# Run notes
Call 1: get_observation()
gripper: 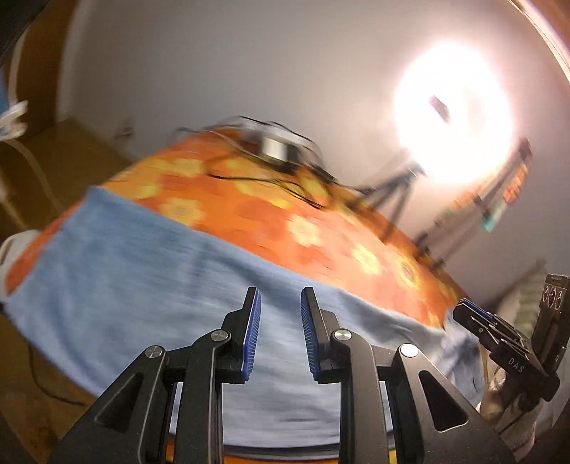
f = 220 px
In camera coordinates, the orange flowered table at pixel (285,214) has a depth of 0.380 m.
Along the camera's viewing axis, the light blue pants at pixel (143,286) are 0.193 m out.
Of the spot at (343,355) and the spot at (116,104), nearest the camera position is the spot at (343,355).
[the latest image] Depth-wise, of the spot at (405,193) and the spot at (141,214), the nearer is the spot at (141,214).
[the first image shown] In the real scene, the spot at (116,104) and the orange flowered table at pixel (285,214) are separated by 0.872 m, point to point.
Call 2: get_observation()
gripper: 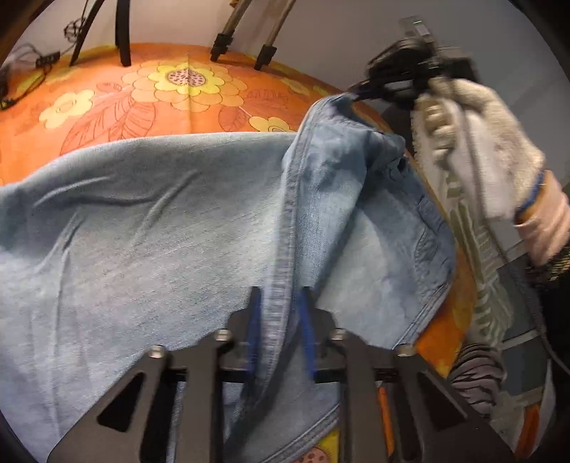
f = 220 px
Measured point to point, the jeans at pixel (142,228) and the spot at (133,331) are 0.059 m apart.
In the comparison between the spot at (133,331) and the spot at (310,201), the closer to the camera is the spot at (133,331).
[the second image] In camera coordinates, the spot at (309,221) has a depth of 0.153 m.
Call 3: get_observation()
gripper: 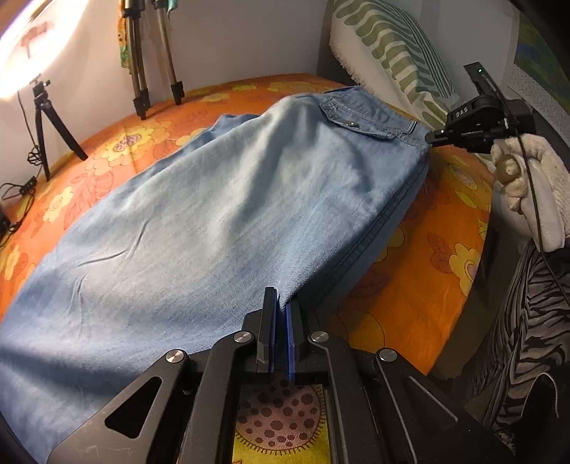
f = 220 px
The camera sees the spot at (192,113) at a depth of 0.321 m.
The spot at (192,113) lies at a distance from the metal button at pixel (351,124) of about 0.266 m.
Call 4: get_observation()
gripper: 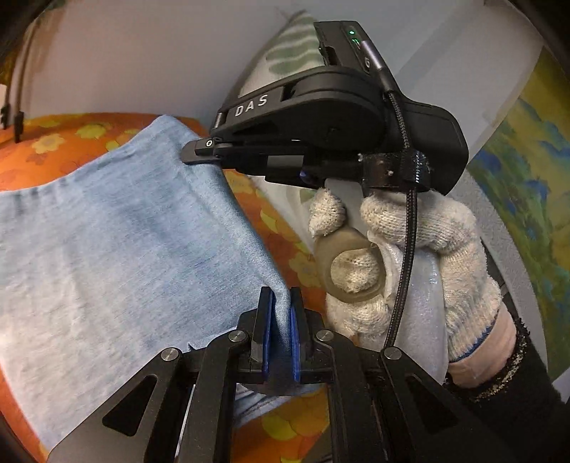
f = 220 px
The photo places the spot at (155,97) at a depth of 0.403 m.
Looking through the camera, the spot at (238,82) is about 0.449 m away.
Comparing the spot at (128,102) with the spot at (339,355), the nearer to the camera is the spot at (339,355).
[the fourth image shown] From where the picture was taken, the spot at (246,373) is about 0.068 m away.
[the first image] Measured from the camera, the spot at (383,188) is 0.456 m away.
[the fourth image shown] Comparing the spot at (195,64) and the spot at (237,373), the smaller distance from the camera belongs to the spot at (237,373).
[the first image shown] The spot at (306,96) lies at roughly 0.447 m from the camera.
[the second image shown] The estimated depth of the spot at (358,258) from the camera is 0.180 m.
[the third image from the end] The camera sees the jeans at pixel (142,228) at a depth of 0.110 m.
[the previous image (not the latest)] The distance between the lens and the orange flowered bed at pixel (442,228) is 0.182 m.
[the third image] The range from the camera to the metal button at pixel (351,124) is 0.256 m.
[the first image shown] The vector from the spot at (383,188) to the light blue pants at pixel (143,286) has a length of 0.489 m.
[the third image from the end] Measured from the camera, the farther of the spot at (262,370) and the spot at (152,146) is the spot at (152,146).
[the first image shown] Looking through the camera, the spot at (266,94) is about 0.469 m away.
